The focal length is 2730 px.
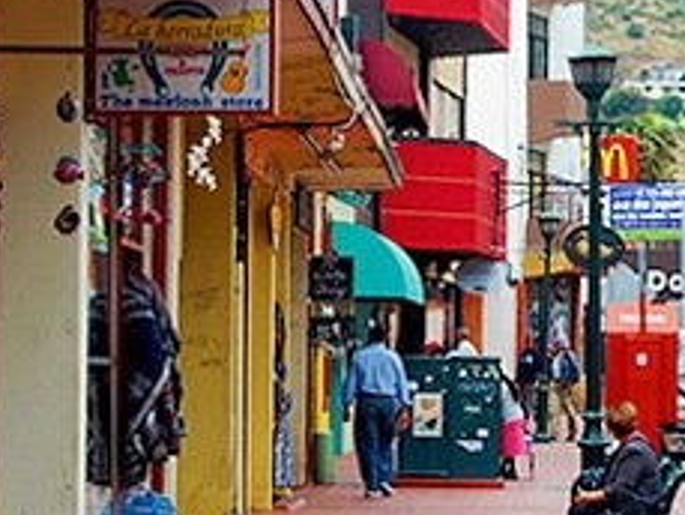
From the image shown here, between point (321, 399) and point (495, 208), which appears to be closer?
point (321, 399)

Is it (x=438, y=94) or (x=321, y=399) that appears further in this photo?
(x=438, y=94)

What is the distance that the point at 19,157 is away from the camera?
1491cm

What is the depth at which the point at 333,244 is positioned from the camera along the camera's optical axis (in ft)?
116

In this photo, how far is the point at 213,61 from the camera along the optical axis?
49.1 ft

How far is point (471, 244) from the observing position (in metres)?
44.7

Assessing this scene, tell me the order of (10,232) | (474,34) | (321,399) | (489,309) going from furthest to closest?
(489,309)
(474,34)
(321,399)
(10,232)

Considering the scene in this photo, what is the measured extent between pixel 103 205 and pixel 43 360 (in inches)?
61.3

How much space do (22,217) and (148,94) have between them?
958 mm

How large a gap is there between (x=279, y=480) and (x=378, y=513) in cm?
129

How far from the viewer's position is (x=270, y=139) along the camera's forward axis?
24.8 meters

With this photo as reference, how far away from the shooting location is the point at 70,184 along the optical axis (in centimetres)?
1484

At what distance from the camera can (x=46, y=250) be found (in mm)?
14919

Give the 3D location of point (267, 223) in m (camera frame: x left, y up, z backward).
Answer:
(0.73, 0.34, -26.78)

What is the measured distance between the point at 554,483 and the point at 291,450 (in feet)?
18.8

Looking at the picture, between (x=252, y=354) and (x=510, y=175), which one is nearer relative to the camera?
(x=252, y=354)

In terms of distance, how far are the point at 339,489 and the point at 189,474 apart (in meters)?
8.20

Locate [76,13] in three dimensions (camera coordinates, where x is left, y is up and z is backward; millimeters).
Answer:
(1451, 1329, -14972)

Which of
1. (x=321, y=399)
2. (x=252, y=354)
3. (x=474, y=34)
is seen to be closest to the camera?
(x=252, y=354)

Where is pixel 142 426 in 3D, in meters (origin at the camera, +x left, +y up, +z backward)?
(1.24, -1.04, -16.87)

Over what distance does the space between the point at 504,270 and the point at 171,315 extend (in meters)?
37.7

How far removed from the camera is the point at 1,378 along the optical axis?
14.9m

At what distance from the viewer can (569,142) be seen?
65.9m
